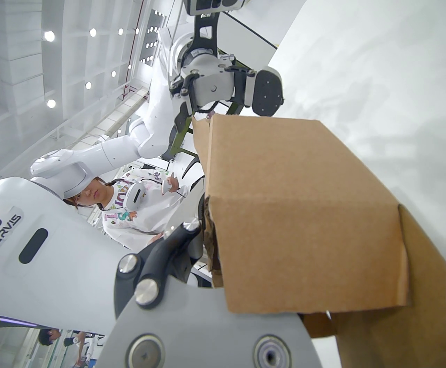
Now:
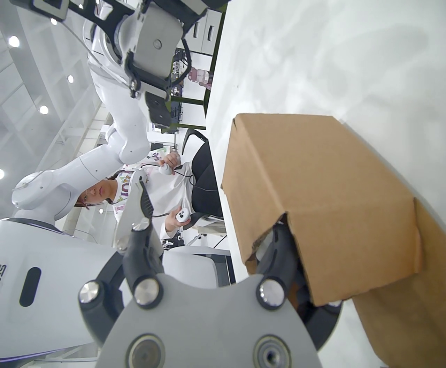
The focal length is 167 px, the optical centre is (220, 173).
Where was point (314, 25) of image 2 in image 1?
[321, 107]
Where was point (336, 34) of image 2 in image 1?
[332, 114]
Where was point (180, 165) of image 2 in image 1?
[178, 188]
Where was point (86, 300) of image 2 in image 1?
on the gripper
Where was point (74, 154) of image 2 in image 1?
hidden
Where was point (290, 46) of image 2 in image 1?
[304, 114]
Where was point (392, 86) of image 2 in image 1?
[357, 142]
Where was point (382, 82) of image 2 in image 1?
[353, 140]
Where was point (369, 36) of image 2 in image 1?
[349, 118]
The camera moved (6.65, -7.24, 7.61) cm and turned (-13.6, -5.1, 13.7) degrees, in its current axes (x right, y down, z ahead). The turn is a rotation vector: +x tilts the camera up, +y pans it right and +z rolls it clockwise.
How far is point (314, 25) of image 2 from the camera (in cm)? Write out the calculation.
Same point in image 1: (321, 107)
Lens distortion: too large to triangulate
Depth ≈ 15.1 cm
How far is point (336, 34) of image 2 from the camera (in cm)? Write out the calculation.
Same point in image 1: (332, 114)
Lens distortion: too large to triangulate
Depth ≈ 13.1 cm
